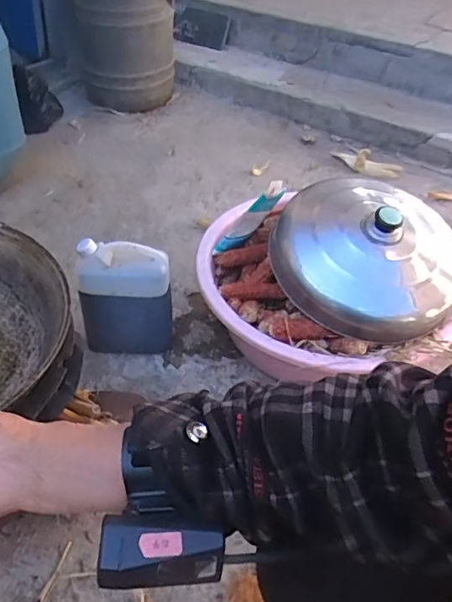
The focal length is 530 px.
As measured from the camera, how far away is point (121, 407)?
679 millimetres

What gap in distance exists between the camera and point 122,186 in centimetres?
140.8

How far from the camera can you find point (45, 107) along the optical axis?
155.8 cm

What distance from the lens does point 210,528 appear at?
30.2cm

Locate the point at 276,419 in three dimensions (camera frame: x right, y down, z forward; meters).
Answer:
(0.028, 0.067, 0.310)

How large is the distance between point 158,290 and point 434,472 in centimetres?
65.3

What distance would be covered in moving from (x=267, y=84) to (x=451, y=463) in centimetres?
170.3

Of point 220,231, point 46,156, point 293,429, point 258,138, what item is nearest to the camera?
point 293,429

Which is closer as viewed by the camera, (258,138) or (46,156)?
(46,156)

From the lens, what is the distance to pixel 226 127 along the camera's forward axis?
1.649 metres

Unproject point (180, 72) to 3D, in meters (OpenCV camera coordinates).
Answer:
(-0.166, -0.837, 1.872)

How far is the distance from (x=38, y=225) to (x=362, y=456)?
1.121 metres

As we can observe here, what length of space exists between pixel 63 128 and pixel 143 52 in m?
0.338

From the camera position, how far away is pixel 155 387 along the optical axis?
36.78 inches

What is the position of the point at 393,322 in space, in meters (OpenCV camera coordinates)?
(0.241, 0.029, 0.801)

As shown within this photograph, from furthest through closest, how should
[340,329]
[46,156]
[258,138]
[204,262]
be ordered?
[258,138]
[46,156]
[204,262]
[340,329]

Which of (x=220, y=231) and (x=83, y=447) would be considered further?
(x=220, y=231)

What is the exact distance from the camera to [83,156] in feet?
4.822

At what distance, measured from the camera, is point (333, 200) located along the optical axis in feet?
2.937

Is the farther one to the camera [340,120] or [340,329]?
[340,120]

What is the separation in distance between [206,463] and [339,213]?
2.171 ft

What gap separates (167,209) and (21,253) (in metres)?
0.698

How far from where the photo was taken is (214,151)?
60.73 inches
